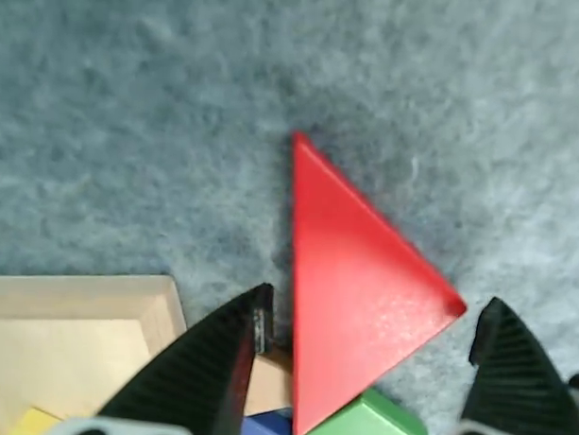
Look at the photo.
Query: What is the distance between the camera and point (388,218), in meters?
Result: That's 0.113 m.
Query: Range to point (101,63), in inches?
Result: I'd estimate 3.9 in.
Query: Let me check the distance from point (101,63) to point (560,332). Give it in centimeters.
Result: roughly 14.8 cm
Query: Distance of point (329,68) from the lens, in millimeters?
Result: I'd say 95 mm.
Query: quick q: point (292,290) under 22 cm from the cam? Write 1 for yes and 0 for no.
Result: 1
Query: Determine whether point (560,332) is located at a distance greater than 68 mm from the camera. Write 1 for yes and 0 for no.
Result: 1
